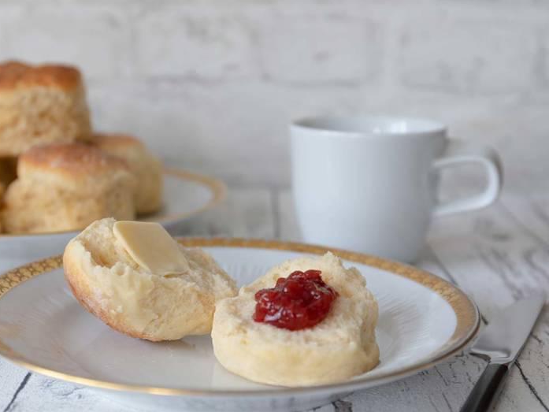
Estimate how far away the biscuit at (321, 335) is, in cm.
42.7
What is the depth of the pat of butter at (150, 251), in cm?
46.9
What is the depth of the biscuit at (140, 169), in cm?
64.1
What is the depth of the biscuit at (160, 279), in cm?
45.8
